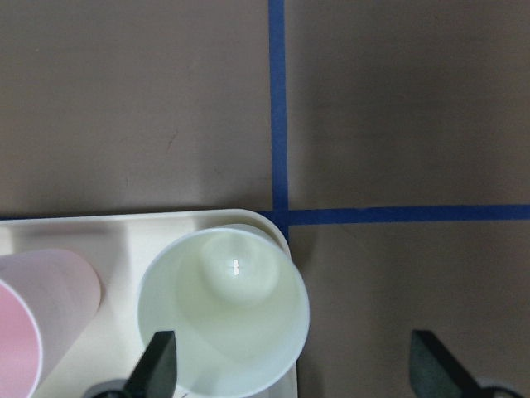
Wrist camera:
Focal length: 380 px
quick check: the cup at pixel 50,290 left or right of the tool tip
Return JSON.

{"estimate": "left"}

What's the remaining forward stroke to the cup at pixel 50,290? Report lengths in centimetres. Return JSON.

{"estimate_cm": 3.3}

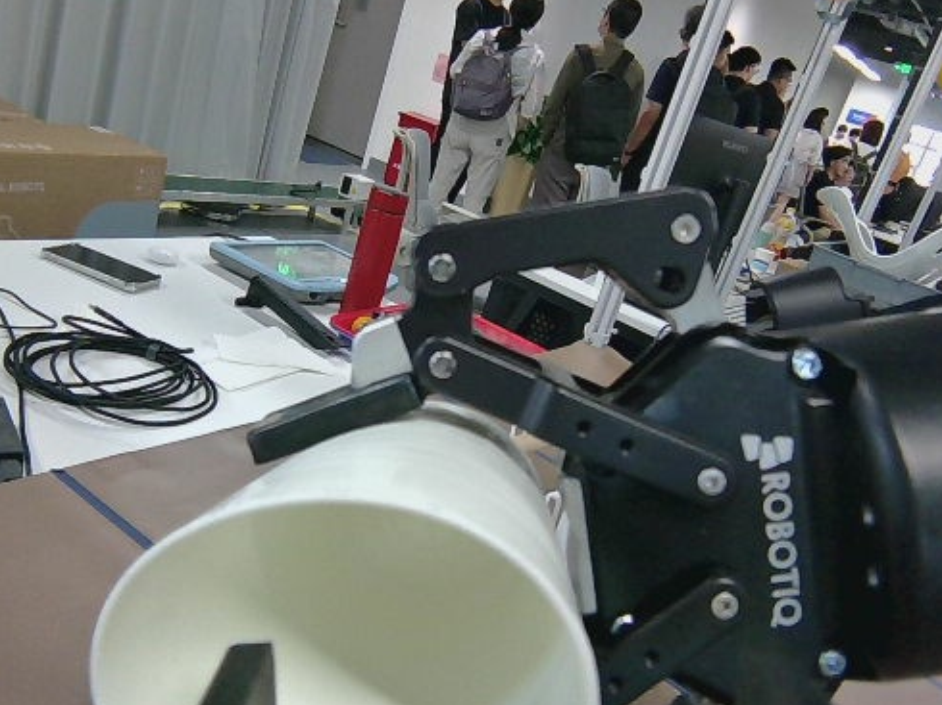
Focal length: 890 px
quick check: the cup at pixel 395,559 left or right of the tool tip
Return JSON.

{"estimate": "left"}

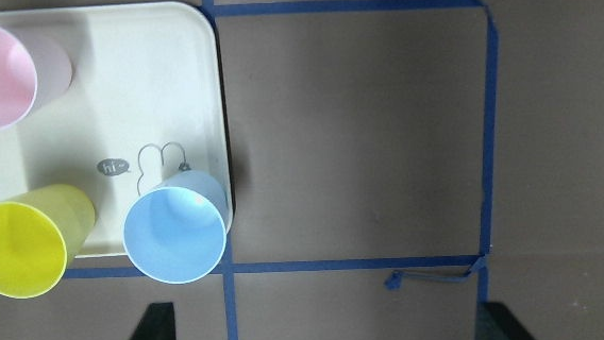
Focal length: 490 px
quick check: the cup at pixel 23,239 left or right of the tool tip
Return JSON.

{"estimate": "left"}

